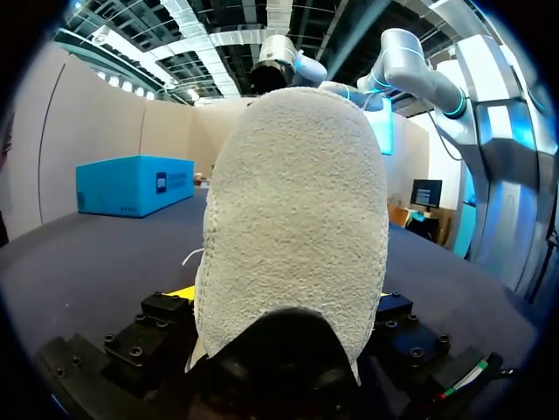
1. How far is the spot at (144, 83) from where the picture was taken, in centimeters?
340.6
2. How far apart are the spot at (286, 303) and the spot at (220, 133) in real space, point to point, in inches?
105.3
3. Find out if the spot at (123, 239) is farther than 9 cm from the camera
yes
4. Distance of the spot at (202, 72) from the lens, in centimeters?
393.5
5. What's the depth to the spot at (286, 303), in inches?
2.0
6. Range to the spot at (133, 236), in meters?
0.236
